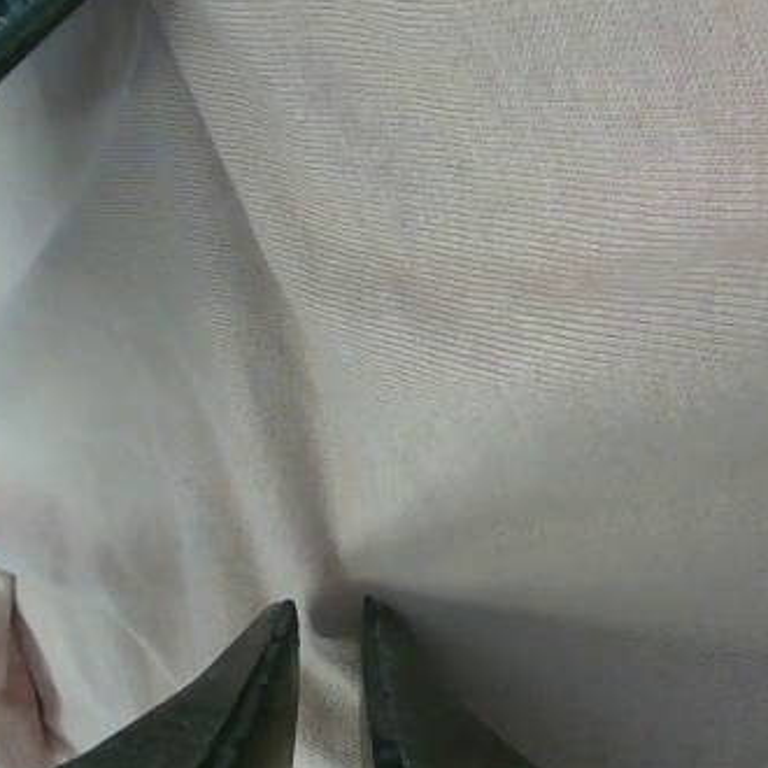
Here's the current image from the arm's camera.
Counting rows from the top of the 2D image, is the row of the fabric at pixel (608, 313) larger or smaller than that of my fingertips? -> smaller
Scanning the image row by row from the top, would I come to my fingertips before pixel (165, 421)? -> no
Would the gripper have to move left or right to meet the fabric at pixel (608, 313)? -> right
